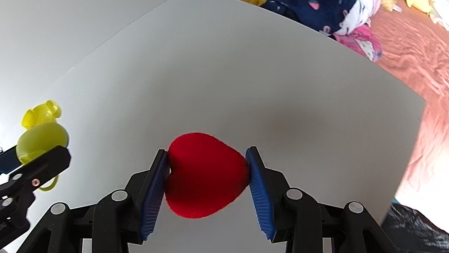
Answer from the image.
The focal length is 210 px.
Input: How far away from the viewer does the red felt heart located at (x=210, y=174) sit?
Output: 4 inches
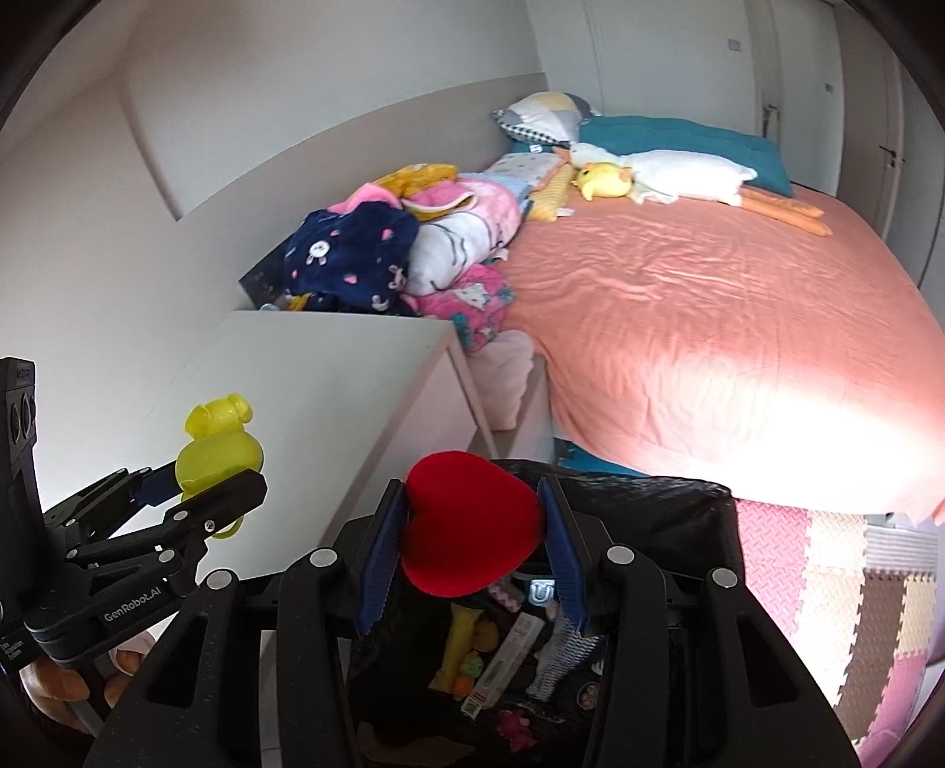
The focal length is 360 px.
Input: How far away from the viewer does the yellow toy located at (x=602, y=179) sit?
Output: 41 inches
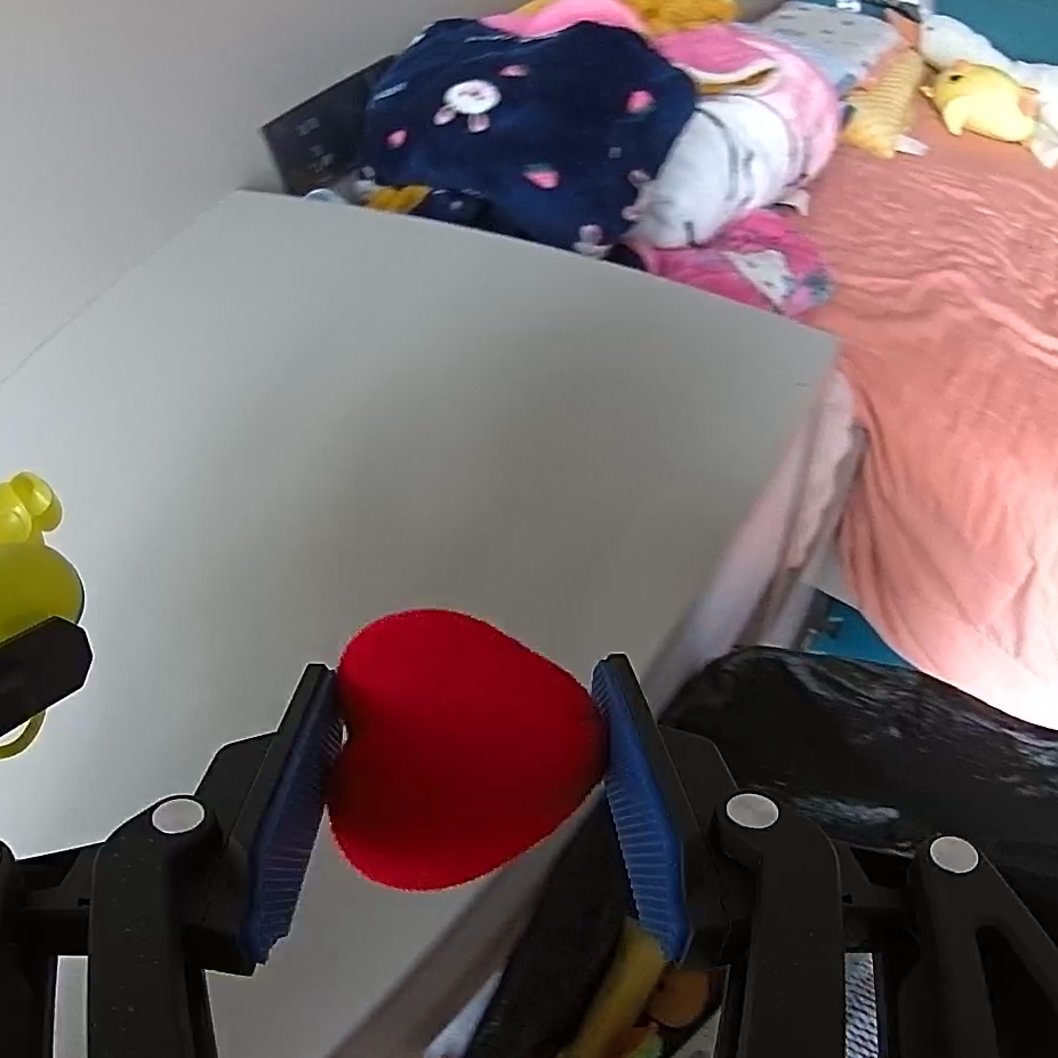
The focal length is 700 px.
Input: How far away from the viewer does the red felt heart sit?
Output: 4 inches
